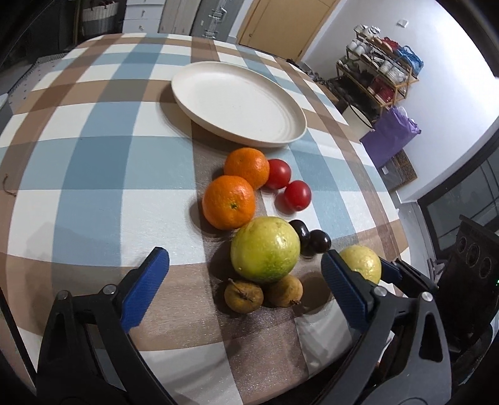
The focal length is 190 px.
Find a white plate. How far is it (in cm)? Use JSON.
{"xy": [231, 100], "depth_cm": 25.2}
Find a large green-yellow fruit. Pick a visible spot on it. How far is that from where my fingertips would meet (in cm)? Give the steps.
Where the fingertips would meet: pixel (243, 245), depth ~ 13.1 cm
Large green-yellow fruit: pixel (265, 246), depth ~ 11.2 cm
Ahead = object depth - fingertip depth = 11.2 - 13.1 = -1.9 cm
Right of the fingertips ~ 1.3 cm
Down from the fingertips ~ -0.4 cm
Straight-line distance = sqrt(ahead**2 + right**2 + down**2) = sqrt((-1.9)**2 + 1.3**2 + (-0.4)**2) = 2.3 cm
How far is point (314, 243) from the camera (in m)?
0.17
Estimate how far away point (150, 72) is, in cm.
23.3
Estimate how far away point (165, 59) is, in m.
0.27
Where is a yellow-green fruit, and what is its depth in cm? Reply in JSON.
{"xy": [361, 259], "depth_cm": 12.7}
